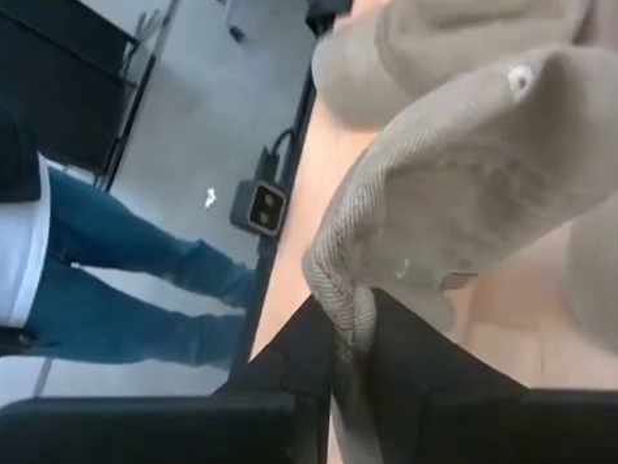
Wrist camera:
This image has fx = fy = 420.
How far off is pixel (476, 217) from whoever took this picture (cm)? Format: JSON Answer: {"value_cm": 14.1}
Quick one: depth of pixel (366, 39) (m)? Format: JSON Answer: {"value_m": 0.385}
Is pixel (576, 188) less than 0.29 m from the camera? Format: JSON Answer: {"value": true}
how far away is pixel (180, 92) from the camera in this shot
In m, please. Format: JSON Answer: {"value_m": 2.120}
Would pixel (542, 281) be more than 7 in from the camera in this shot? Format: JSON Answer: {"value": true}
